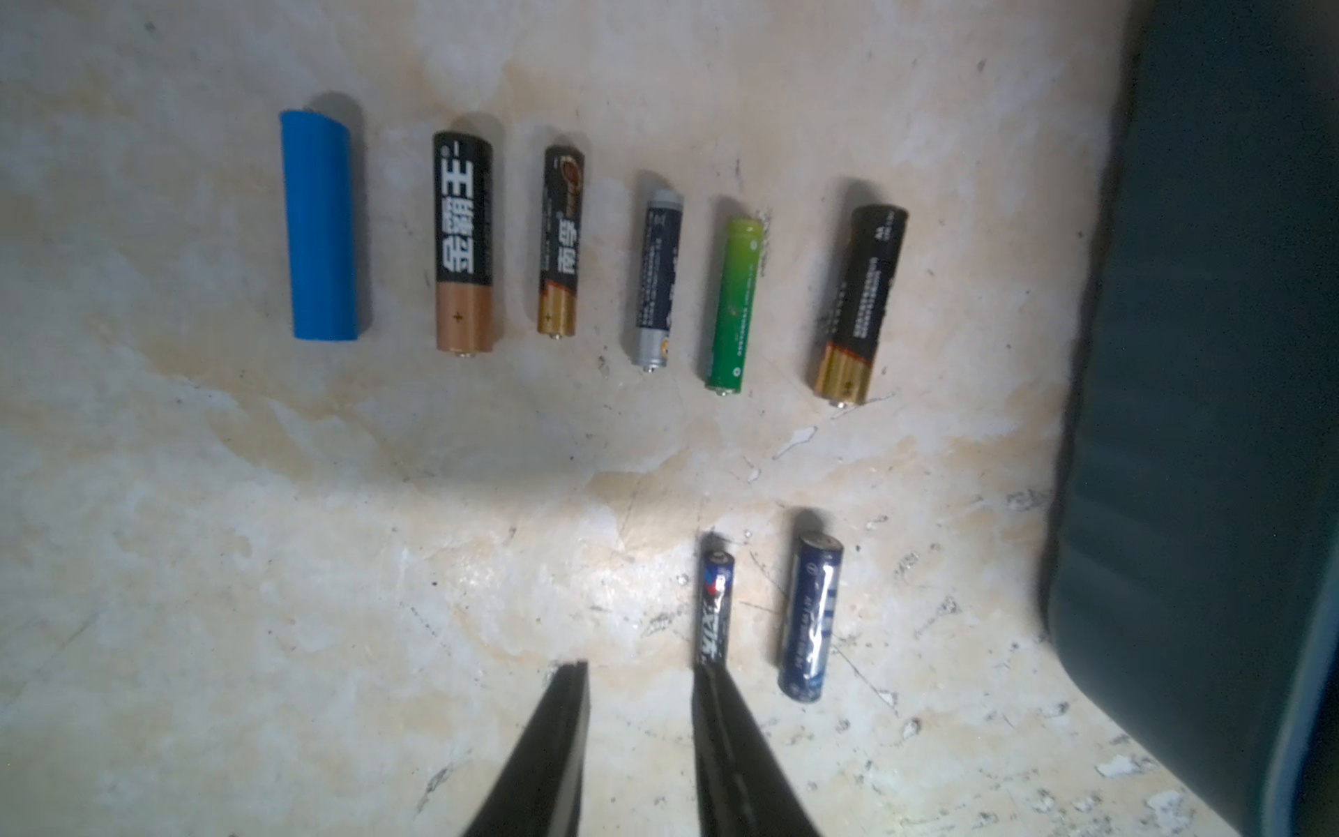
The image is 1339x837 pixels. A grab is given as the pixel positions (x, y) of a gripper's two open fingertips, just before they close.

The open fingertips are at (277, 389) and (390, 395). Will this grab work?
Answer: No

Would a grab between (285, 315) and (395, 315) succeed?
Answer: Yes

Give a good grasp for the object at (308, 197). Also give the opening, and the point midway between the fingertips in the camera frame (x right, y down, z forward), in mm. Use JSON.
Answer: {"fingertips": [[259, 232], [404, 243]], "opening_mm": 35, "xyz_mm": [-82, -43, 120]}

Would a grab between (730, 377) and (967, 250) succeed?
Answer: No

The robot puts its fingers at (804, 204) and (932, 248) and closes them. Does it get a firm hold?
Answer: Yes

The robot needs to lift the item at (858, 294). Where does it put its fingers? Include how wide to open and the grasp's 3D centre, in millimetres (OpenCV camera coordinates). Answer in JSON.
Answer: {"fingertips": [[789, 300], [904, 323]], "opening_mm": 34, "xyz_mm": [55, -28, 132]}

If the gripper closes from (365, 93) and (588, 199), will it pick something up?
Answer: No

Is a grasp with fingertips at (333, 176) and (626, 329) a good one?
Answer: No

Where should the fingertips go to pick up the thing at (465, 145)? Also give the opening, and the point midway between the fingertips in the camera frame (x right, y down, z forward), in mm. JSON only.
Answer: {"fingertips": [[447, 391], [500, 100]], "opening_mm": 71, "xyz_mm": [-47, -41, 122]}

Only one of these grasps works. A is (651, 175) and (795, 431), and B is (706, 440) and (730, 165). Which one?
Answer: B

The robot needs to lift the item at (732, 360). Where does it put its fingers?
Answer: [[700, 474], [766, 129]]

